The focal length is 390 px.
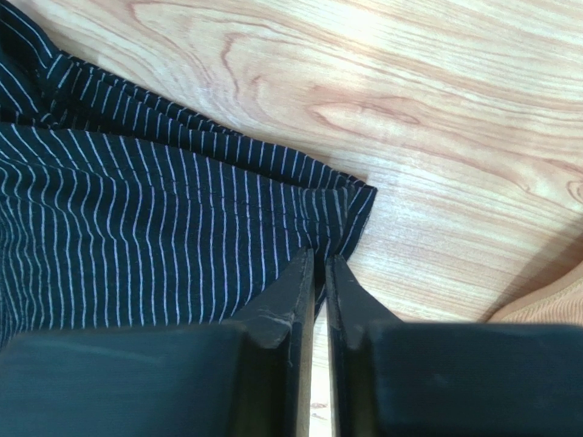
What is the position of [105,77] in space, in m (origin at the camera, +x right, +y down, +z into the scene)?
(-0.077, -0.059, 0.170)

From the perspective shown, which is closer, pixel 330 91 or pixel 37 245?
pixel 330 91

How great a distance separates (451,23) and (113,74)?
0.144 meters

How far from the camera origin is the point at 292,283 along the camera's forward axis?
4.37 inches

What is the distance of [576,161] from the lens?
17.1cm

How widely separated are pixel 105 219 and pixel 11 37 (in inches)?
3.19

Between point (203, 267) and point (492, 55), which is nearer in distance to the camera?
point (492, 55)

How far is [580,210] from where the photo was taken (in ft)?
0.583

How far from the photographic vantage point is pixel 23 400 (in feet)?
0.108

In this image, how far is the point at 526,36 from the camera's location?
0.518 feet

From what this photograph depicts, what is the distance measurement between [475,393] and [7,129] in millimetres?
202

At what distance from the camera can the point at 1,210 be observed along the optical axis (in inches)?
7.39

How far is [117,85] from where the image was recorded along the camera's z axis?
170 millimetres

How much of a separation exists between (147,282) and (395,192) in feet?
0.413

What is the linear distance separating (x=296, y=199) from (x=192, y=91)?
6.4 cm

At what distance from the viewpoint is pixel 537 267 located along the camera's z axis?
0.187 meters

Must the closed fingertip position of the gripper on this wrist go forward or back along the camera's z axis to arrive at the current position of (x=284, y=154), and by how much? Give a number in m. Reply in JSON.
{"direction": "forward", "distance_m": 0.025}

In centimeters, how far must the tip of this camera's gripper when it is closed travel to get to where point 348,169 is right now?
5.1

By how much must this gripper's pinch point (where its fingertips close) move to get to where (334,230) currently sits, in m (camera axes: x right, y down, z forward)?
(0.008, -0.011, 0.029)

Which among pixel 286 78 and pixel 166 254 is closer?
pixel 286 78

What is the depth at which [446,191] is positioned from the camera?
178 mm

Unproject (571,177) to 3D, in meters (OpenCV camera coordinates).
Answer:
(0.133, -0.019, 0.173)

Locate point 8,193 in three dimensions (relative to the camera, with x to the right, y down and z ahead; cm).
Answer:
(-12.5, -1.1, 18.3)

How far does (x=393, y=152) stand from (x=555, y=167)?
0.077m

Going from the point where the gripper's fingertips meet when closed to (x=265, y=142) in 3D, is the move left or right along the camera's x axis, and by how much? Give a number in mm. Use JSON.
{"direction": "left", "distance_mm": 23}
